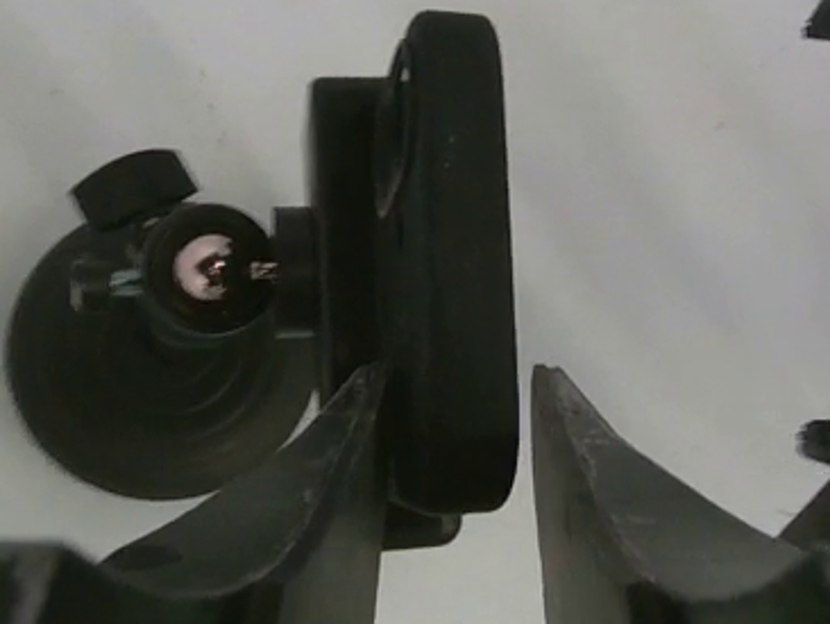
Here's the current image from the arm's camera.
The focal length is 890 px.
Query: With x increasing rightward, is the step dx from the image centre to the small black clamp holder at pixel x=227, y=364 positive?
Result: no
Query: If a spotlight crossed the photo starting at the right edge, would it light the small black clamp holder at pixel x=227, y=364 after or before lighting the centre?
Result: after
